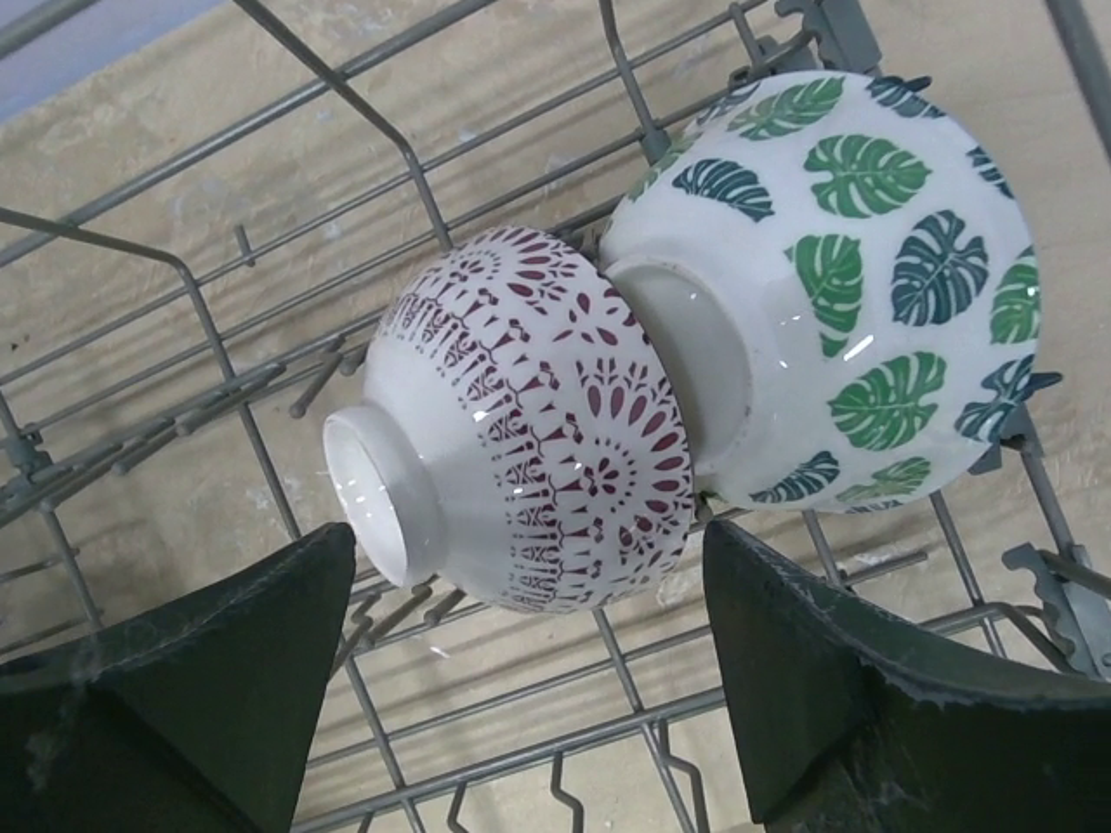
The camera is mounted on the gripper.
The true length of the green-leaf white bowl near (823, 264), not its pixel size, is 112 mm.
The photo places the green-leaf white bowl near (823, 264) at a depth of 132 mm.
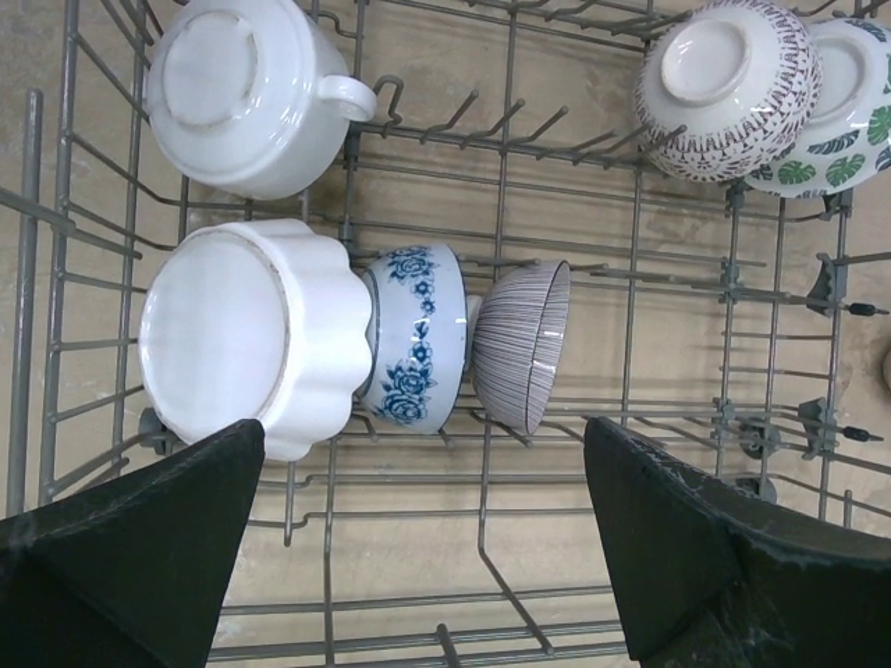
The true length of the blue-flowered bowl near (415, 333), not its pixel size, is 100 mm.
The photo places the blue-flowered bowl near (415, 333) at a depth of 277 mm.
